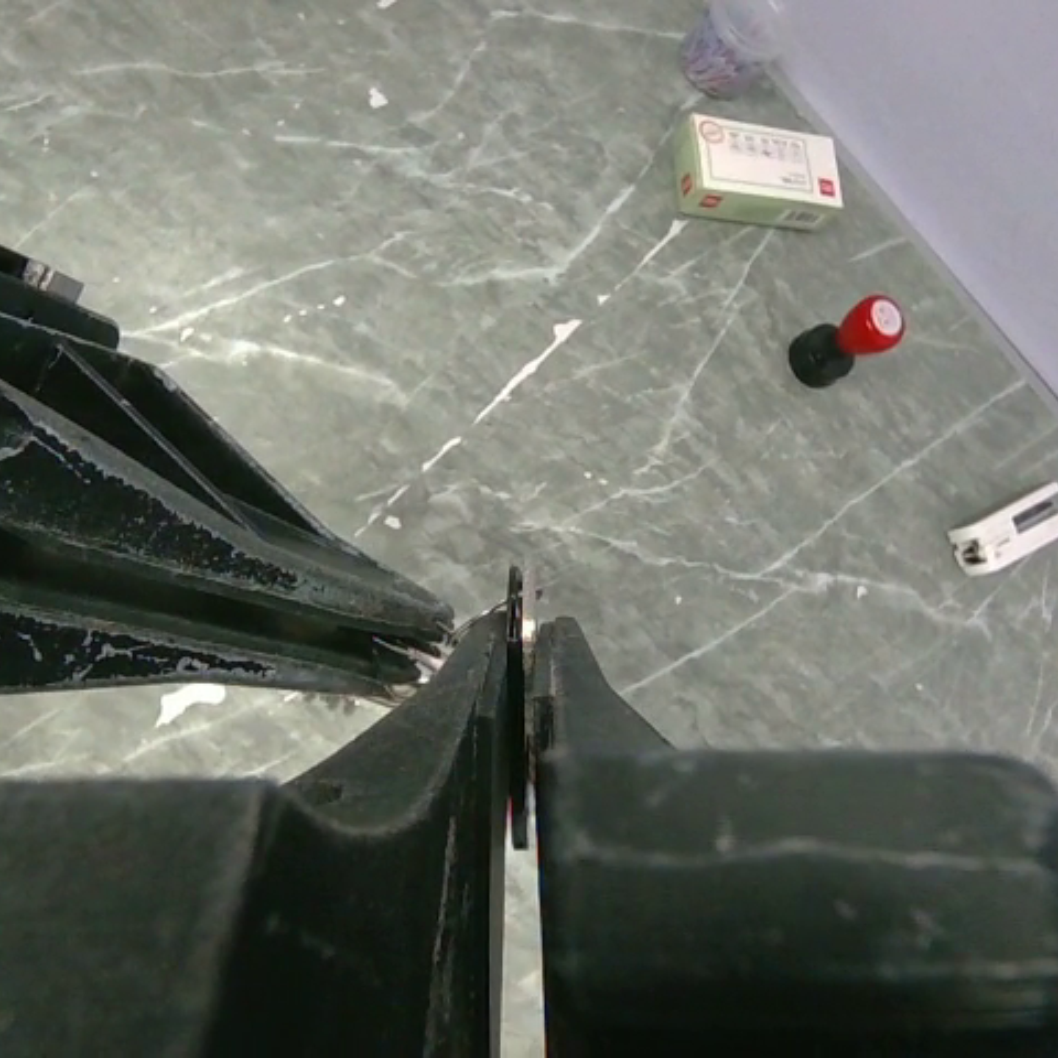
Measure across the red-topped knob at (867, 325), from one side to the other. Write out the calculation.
Real span ~ 3.3 cm
Edges: (851, 309), (889, 347)
Span in pixels = sqrt((889 - 851)**2 + (347 - 309)**2) = 54 px
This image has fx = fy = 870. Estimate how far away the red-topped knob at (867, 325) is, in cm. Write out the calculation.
Depth = focal length * real span / span in pixels = 870 * 3.3 / 54 = 53.2 cm
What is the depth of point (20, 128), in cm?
43.7
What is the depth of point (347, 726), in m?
0.440
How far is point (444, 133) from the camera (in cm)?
53.0
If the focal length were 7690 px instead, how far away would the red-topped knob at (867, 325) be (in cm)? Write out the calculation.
Depth = focal length * real span / span in pixels = 7690 * 3.3 / 54 = 469.9 cm
